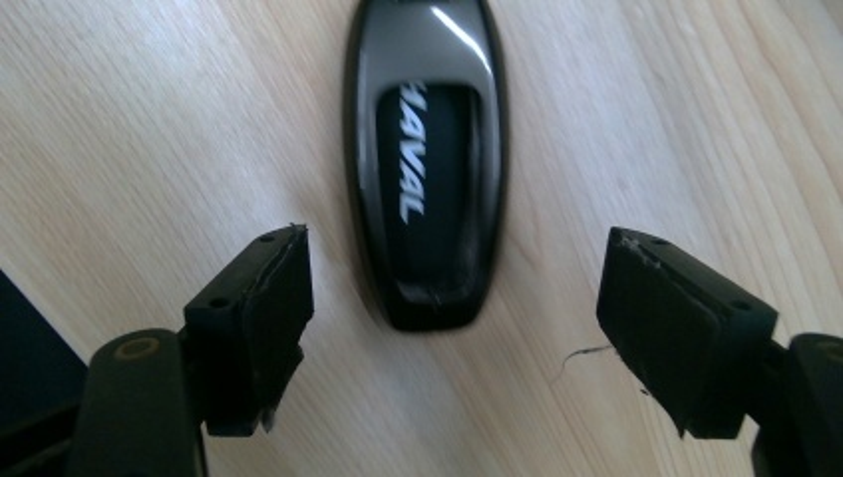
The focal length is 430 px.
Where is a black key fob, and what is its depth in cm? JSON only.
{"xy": [426, 122], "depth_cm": 10.8}
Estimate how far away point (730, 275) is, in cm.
13.7
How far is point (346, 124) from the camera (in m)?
0.109
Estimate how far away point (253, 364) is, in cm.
6.9
